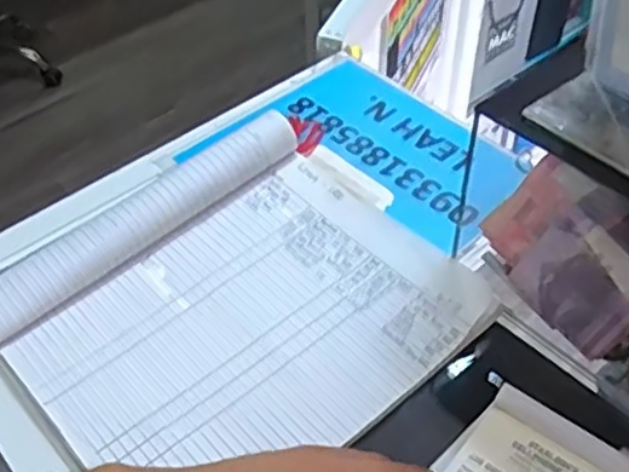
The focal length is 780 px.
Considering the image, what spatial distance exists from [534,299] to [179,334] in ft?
0.695

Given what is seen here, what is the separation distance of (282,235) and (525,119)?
0.186m

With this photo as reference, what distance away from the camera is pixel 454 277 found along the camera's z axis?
484 millimetres

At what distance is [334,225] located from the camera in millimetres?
527

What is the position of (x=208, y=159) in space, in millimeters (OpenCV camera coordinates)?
(-73, -53, 531)

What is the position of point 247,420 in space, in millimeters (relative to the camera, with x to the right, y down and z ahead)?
(-38, 104, 434)

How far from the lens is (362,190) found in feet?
1.848

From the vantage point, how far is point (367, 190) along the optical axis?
0.565 m

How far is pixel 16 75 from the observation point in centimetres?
246.5

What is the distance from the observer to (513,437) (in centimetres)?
41.9

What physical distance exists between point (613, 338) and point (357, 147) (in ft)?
0.799

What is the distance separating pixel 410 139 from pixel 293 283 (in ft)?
0.566

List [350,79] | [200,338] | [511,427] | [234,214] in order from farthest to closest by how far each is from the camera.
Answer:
[350,79], [234,214], [200,338], [511,427]

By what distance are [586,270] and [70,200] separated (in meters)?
0.355

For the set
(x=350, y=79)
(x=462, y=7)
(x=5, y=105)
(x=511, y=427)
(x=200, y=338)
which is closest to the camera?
(x=511, y=427)

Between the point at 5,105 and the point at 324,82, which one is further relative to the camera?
the point at 5,105

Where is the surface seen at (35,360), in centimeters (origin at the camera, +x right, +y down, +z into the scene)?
(-16.7, 7.5, 45.7)

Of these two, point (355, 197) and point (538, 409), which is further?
point (355, 197)

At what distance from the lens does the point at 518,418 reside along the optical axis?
0.425 metres

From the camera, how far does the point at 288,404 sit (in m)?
0.441

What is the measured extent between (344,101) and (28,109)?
1985 millimetres

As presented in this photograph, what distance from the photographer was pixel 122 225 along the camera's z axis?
505mm

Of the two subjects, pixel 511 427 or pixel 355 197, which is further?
pixel 355 197
